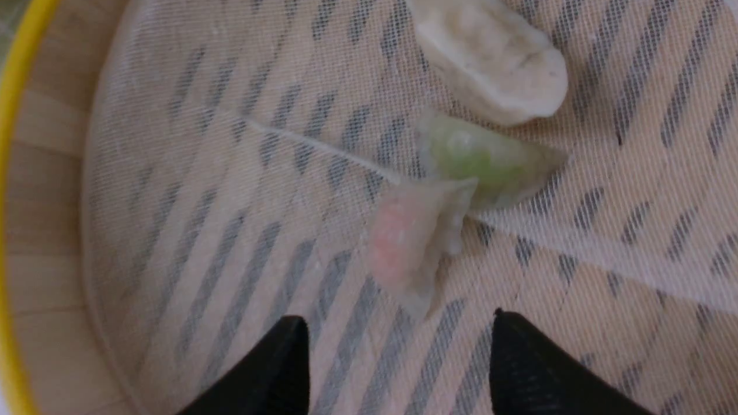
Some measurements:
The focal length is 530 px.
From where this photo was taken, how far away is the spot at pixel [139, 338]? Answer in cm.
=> 18.4 centimeters
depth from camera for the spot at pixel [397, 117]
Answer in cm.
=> 19.1 centimeters
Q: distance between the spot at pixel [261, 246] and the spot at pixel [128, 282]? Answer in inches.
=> 1.8 inches
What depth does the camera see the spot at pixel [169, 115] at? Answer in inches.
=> 8.0 inches
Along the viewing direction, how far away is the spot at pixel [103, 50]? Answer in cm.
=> 18.7 centimeters
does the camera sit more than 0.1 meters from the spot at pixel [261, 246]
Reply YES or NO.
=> YES
